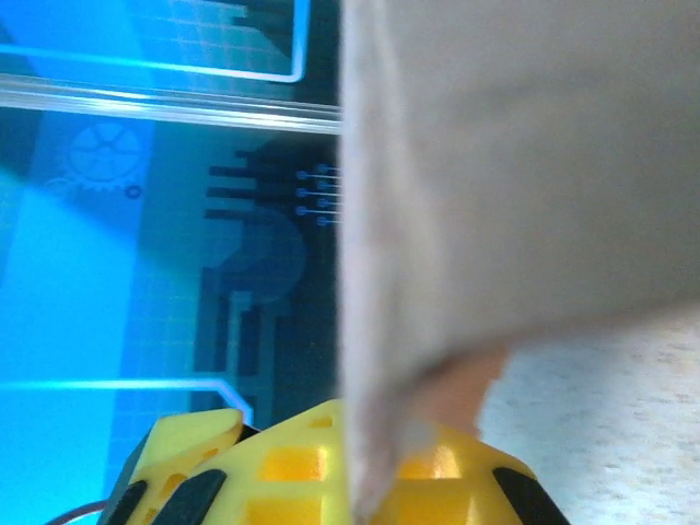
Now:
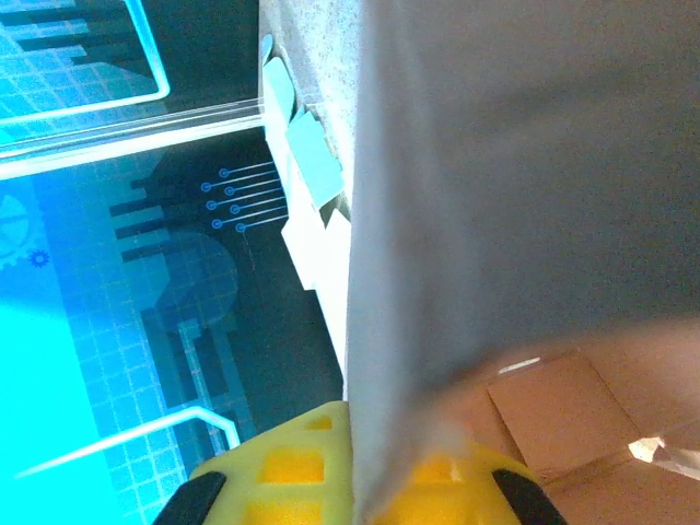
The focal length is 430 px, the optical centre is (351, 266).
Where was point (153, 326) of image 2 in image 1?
[209, 286]
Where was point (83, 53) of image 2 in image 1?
[244, 15]
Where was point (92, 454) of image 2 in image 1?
[105, 390]
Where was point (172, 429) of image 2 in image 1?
[189, 394]
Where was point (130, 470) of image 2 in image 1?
[133, 421]
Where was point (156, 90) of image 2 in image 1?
[290, 73]
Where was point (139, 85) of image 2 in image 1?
[276, 63]
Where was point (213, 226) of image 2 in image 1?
[296, 212]
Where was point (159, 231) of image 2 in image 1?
[246, 200]
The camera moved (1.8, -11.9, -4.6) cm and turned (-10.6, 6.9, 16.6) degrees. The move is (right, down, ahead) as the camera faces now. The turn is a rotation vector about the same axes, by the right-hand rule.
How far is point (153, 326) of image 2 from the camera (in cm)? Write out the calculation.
In image 1: (209, 286)
Lens distortion: small
Corrected for the turn = (209, 286) rotated by (10.6, -6.9, -16.6) degrees = (150, 256)
Parallax in y = 256 - 326 = -70 px
Pixels from centre = 256 - 266 = -10 px
Depth = (focal length * move down - pixels from centre * move ahead) / parallax = (430 * (-11.9) - (-10) * (-4.6)) / (-70) = (-5117 - 46) / (-70) = -5163 / (-70) = 73.8 cm
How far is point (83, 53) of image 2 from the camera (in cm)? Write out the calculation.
In image 1: (244, 15)
Lens distortion: small
Corrected for the turn = (244, 15) rotated by (10.6, -6.9, -16.6) degrees = (74, -63)
Parallax in y = -63 - 53 = -116 px
Pixels from centre = -63 - 266 = -329 px
Depth = (focal length * move down - pixels from centre * move ahead) / parallax = (430 * (-11.9) - (-329) * (-4.6)) / (-116) = (-5117 - 1513.4) / (-116) = -6630.4 / (-116) = 57.2 cm
